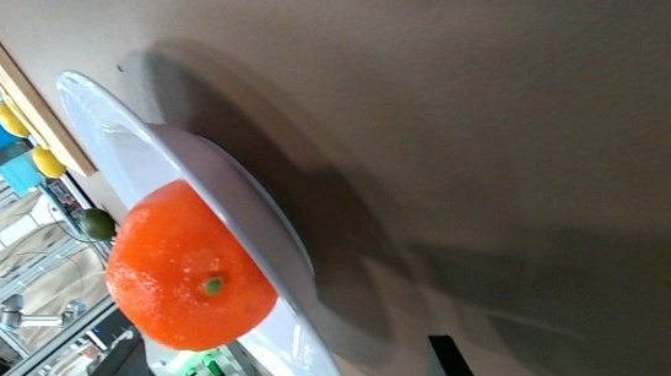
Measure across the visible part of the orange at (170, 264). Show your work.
Real span ~ 6.6 cm
Edges: (129, 215), (233, 339)
Span in the image = sqrt((233 - 129)**2 + (339 - 215)**2) = 162 px
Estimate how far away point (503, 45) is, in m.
0.085
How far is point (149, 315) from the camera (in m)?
0.182
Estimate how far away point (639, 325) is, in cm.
10.1
